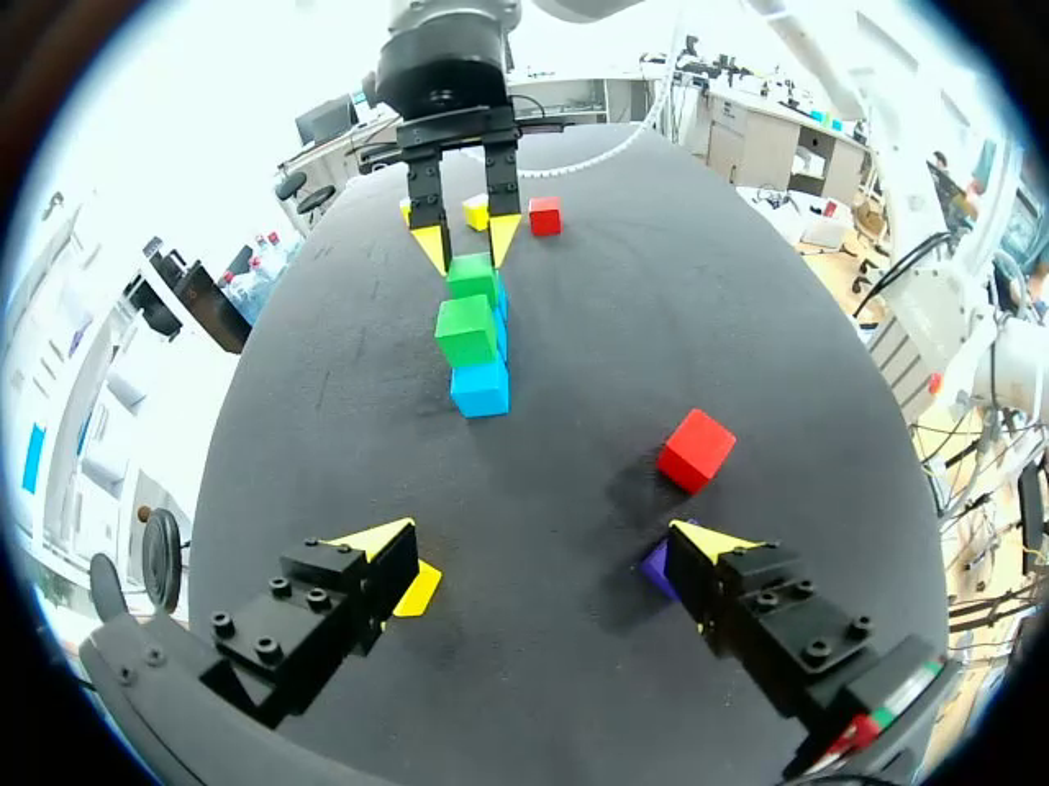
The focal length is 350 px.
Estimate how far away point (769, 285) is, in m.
0.260
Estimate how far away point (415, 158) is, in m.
0.173
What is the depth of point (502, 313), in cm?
25.0
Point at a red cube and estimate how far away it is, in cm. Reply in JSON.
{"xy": [697, 449], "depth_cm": 16.3}
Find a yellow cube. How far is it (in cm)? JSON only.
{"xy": [476, 208], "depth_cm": 32.7}
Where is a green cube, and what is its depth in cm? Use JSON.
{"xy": [464, 334], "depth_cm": 18.6}
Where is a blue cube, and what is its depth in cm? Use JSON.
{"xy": [479, 385], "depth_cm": 20.0}
